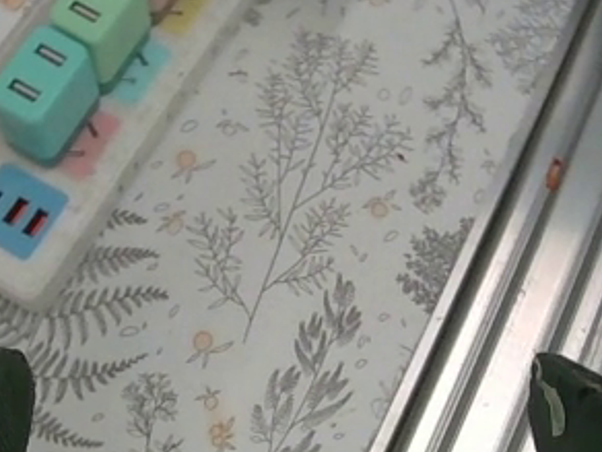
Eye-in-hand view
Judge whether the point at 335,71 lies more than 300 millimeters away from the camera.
Yes.

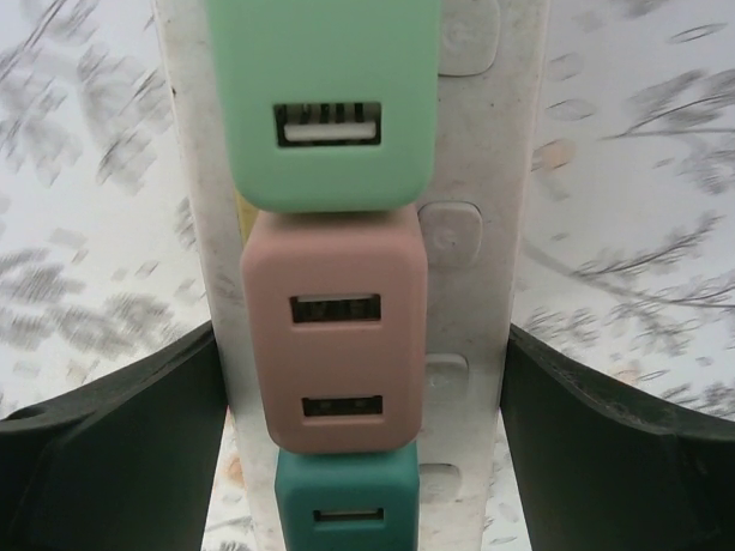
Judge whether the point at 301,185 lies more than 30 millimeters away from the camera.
Yes.

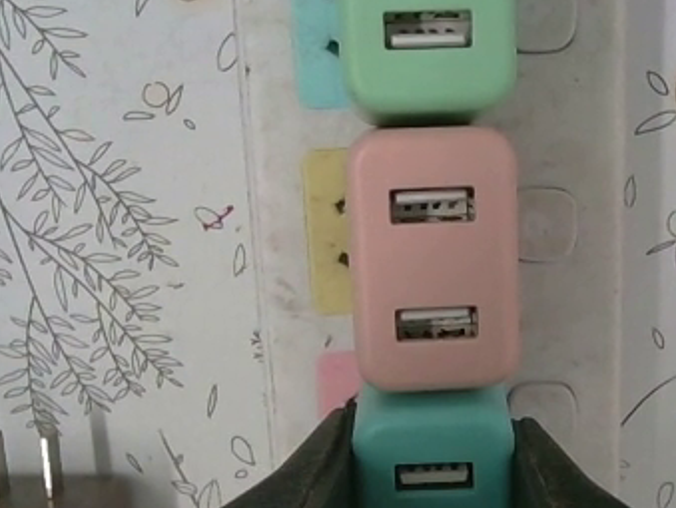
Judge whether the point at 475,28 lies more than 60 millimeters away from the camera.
Yes.

